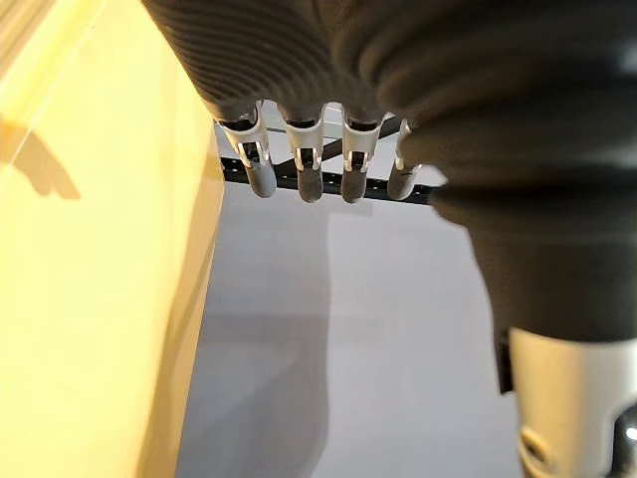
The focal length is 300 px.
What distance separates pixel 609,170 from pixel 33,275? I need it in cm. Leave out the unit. 20.6
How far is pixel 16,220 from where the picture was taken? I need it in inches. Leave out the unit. 5.0
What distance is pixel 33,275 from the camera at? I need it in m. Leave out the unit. 0.140
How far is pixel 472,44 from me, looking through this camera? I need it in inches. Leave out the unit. 1.8
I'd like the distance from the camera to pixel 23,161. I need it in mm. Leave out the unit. 127
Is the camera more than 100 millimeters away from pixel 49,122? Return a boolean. true
